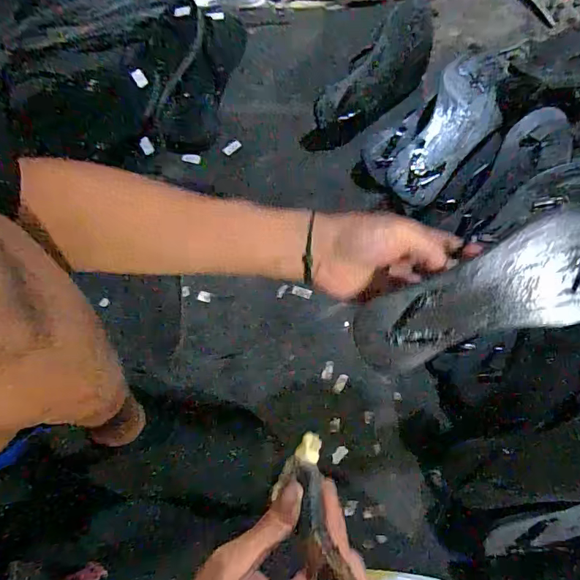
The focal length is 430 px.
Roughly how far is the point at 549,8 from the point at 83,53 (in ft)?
2.309

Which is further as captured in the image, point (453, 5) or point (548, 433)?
point (453, 5)

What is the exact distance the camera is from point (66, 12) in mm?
722

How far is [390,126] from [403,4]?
10.03 inches

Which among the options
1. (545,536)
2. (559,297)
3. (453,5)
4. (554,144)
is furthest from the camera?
(453,5)

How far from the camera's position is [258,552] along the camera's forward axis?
0.256m

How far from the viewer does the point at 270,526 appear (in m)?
0.264

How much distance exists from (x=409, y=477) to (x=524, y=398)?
0.503 feet

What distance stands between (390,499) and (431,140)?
42.4cm

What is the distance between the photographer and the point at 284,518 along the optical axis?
0.865 feet

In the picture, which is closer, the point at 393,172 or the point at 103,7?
the point at 393,172

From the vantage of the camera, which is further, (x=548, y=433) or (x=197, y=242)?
(x=548, y=433)

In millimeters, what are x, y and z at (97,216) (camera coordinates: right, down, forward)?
(-134, -50, 341)

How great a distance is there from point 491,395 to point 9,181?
18.07 inches

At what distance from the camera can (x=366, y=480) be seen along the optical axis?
459mm

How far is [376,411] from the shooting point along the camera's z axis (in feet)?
1.587

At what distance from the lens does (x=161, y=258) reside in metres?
0.361

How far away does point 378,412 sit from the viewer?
48.3 cm

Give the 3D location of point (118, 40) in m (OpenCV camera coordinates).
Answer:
(-0.240, -0.360, 0.717)

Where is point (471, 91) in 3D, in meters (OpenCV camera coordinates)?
(0.233, -0.249, 0.536)

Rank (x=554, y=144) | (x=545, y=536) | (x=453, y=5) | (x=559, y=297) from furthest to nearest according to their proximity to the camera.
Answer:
(x=453, y=5) > (x=554, y=144) > (x=545, y=536) > (x=559, y=297)

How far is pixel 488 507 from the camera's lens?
15.49 inches

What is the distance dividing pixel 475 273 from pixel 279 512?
22.8cm
